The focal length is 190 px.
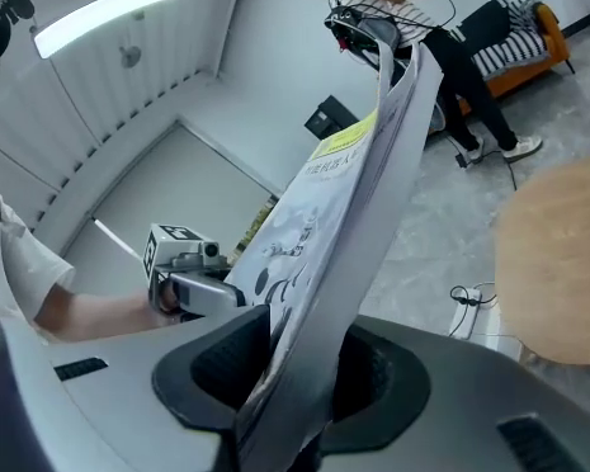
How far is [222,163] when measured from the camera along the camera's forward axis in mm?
2503

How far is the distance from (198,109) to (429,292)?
127.46 inches

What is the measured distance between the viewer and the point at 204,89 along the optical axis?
2279mm

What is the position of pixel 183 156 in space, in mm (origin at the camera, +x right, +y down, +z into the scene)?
(-1535, -1060, 2268)

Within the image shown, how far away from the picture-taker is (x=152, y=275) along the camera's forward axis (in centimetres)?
19.9

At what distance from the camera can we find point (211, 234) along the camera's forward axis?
2330 mm

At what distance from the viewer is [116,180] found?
1834 millimetres

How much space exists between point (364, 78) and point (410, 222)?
170.8cm

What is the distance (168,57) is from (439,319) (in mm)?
3456

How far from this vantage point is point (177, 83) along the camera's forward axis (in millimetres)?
1978

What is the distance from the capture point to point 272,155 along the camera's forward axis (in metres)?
2.617

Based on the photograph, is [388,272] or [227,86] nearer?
[388,272]

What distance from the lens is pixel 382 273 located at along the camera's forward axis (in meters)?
1.287

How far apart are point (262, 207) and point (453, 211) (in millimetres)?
2237

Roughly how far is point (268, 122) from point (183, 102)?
4.256 ft

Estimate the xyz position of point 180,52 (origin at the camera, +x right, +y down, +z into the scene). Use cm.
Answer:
(-146.2, -227.8, 157.6)

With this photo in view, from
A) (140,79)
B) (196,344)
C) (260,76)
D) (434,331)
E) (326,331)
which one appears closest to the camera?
(196,344)

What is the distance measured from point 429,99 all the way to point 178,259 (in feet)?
0.922

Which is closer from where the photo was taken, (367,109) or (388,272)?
(388,272)

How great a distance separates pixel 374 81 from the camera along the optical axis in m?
1.659

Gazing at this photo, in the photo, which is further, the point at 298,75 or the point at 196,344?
the point at 298,75

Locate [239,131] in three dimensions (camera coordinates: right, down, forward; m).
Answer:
(-0.805, -1.488, 2.445)

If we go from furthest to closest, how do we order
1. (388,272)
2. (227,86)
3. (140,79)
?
1. (227,86)
2. (140,79)
3. (388,272)
